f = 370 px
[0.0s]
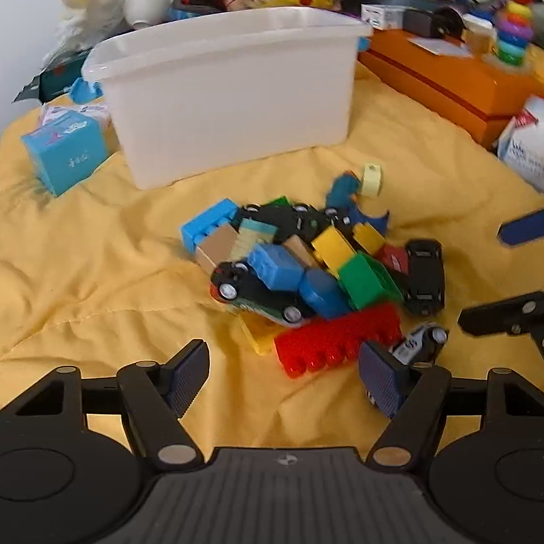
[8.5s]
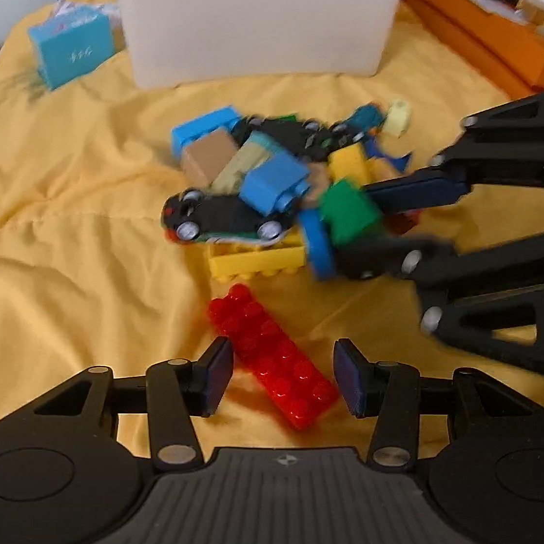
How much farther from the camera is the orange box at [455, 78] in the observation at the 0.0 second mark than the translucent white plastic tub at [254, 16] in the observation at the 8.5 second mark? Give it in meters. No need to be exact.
0.15 m
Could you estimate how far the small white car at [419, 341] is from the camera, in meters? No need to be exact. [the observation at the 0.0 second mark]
0.20 m
